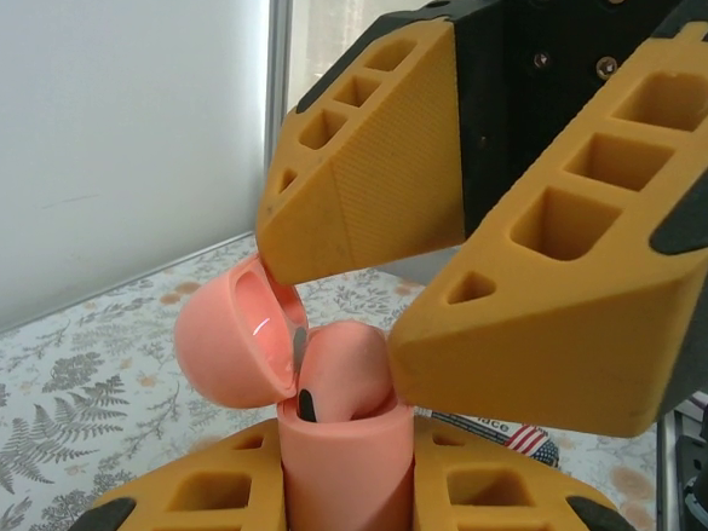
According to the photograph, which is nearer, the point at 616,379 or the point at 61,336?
the point at 616,379

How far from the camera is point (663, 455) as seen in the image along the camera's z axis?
0.511 meters

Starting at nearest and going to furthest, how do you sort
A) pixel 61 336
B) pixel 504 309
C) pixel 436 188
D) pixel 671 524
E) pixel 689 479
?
pixel 504 309
pixel 436 188
pixel 671 524
pixel 689 479
pixel 61 336

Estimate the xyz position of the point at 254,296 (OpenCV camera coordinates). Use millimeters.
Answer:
(-17, 5, 82)

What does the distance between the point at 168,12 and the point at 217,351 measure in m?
0.777

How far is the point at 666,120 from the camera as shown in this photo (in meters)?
0.072

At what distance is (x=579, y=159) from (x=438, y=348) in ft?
0.112

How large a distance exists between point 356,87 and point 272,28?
2.770 ft

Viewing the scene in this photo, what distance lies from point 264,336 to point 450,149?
7.0 cm

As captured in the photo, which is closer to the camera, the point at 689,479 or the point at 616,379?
the point at 616,379

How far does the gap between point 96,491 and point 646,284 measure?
1.515 feet

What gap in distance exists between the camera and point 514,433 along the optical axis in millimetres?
469

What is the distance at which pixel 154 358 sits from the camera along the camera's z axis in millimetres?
558

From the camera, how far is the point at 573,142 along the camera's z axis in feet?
0.228

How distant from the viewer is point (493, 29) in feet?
0.373

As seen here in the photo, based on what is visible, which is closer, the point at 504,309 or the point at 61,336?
the point at 504,309

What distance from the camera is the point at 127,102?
26.81 inches

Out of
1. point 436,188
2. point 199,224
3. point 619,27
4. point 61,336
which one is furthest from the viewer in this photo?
point 199,224

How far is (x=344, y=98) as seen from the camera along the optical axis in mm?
109

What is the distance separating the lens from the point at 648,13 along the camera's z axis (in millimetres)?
95

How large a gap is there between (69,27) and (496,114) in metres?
0.656

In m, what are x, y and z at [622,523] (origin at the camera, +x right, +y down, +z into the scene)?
(0.035, 0.033, 0.062)

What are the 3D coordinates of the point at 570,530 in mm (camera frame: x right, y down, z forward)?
(27, 34, 60)
